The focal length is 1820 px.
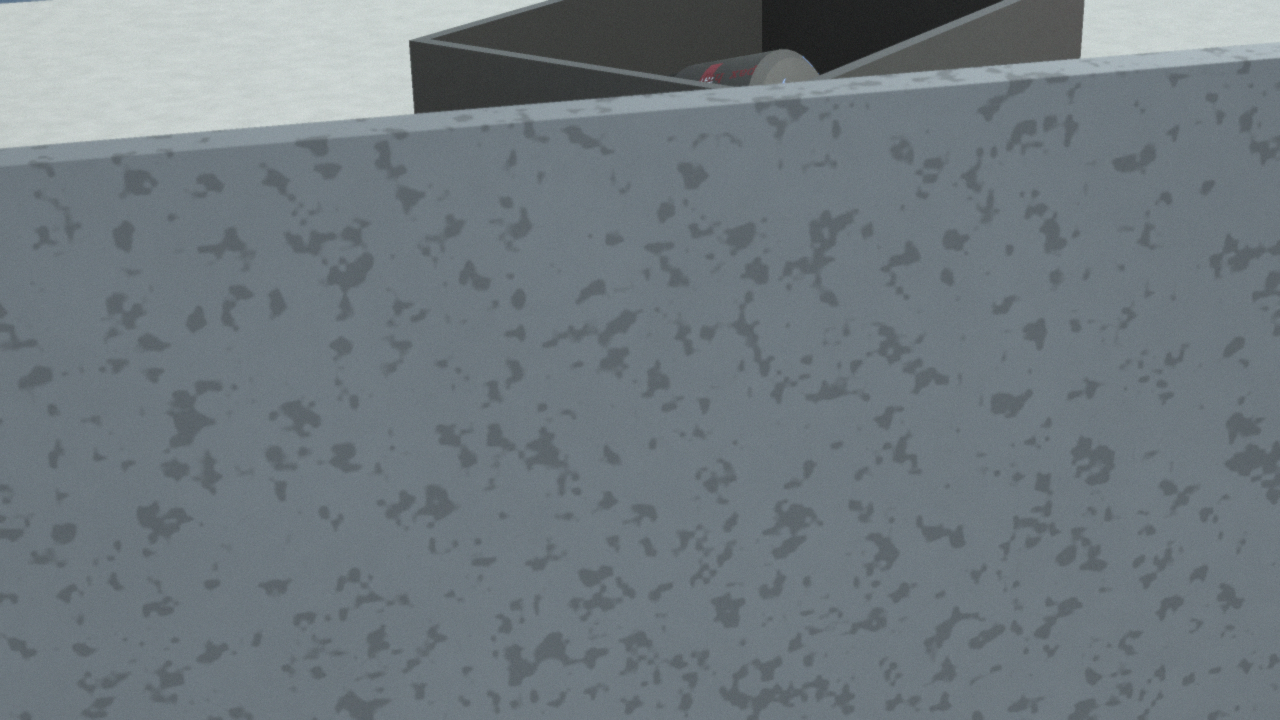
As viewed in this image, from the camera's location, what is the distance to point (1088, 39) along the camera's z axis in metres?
4.569

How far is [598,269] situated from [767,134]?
0.225 ft

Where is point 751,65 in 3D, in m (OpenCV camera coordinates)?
(0.071, -0.186, 1.152)

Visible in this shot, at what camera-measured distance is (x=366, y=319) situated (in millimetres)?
569

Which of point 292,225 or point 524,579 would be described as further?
point 524,579

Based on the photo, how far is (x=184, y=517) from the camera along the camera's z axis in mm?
580

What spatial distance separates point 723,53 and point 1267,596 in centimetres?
73.8

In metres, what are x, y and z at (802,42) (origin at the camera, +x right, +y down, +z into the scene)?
(0.121, -0.236, 1.355)

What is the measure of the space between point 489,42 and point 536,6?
0.170ft

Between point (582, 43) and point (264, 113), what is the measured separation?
3032 millimetres

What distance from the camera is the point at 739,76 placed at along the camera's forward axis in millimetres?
1152

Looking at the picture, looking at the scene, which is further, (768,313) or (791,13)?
(791,13)

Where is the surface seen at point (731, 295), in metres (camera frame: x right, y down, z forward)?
(0.030, -0.021, 0.595)

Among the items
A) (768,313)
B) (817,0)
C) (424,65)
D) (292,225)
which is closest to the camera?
(292,225)

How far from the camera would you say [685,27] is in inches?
50.82

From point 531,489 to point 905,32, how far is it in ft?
2.565

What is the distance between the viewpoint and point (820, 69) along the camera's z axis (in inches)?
53.27

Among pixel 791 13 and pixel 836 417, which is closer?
pixel 836 417

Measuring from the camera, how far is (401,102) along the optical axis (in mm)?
4162

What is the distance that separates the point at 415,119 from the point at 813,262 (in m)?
0.137

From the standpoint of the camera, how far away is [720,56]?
1335 millimetres

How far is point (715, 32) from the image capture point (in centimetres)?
132.3

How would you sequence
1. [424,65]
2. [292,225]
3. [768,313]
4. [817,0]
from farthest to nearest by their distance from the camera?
[817,0]
[424,65]
[768,313]
[292,225]
